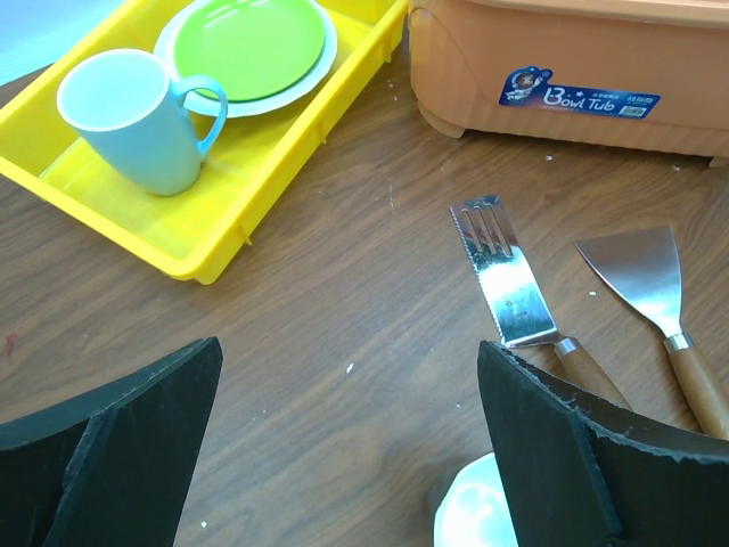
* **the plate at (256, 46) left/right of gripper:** Left.
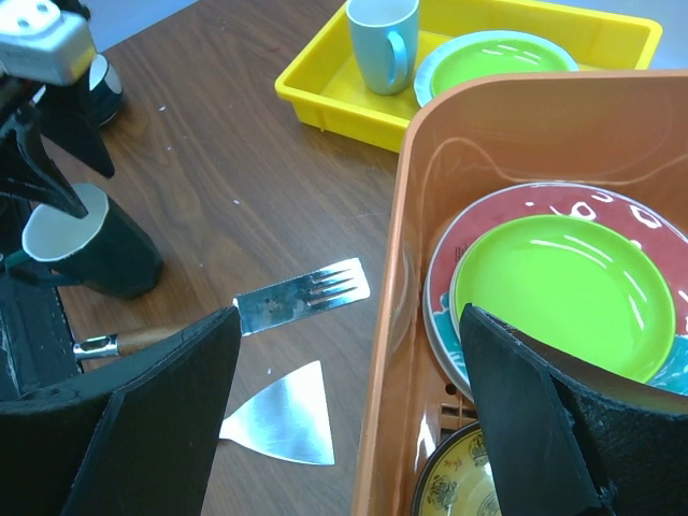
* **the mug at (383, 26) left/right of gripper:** Right.
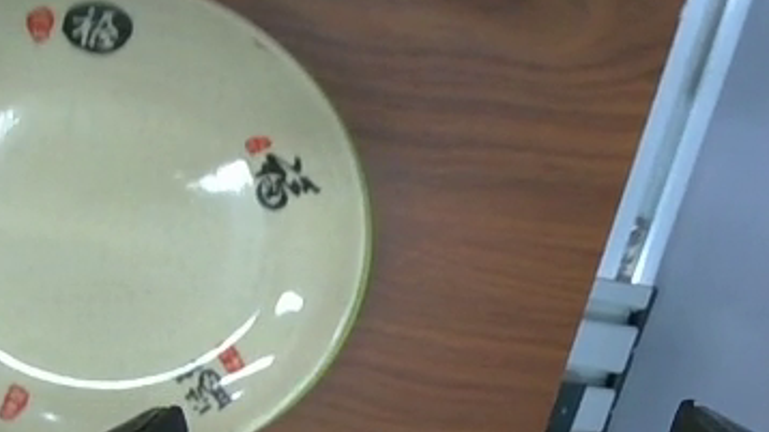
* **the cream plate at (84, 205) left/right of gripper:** Left.
